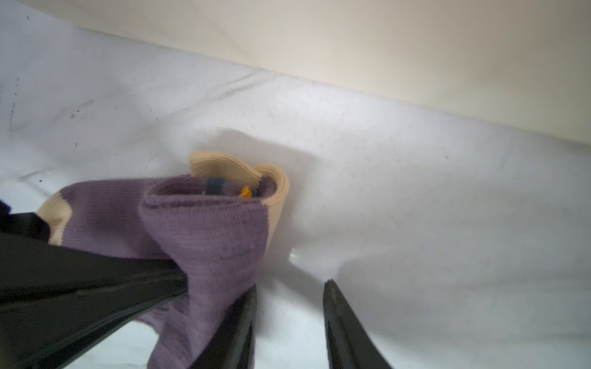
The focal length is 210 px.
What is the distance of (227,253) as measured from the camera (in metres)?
0.076

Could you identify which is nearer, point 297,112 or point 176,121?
point 297,112

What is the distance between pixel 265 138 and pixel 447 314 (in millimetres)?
109

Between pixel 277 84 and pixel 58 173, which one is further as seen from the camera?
pixel 58 173

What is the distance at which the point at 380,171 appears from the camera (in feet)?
0.291

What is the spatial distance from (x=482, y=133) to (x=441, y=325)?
0.077 metres

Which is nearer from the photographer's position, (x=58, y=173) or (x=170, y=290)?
(x=170, y=290)

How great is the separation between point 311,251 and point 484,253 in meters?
0.070

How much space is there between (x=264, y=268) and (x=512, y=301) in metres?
0.105

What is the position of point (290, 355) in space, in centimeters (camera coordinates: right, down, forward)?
(0.1, 9.2, 11.3)

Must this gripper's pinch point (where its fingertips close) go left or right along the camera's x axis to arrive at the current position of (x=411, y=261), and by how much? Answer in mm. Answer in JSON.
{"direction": "right", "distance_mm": 55}

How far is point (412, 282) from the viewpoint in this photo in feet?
0.299

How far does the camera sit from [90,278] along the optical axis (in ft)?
0.233

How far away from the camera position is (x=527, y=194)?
7.6 centimetres

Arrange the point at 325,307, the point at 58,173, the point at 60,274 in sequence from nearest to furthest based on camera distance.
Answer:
the point at 60,274, the point at 325,307, the point at 58,173

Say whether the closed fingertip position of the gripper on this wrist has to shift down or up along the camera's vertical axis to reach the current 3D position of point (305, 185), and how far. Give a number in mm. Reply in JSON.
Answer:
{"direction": "up", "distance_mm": 46}

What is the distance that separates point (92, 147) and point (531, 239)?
0.233m

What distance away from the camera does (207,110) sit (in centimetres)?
10.9

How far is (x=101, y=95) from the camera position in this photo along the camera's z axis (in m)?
0.130

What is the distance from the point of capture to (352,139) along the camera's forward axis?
3.54 inches

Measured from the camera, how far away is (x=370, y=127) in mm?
87

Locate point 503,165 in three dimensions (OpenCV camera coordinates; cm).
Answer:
(8.0, -0.3, 7.7)

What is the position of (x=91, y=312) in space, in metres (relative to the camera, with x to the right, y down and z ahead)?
(-0.065, 0.042, 0.068)

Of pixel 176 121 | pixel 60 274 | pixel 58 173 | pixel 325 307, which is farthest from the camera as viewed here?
pixel 58 173

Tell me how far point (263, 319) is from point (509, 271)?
11.4cm

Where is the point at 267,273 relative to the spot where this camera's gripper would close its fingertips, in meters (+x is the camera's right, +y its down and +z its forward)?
(-0.011, -0.001, 0.018)

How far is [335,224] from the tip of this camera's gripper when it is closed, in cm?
3.7
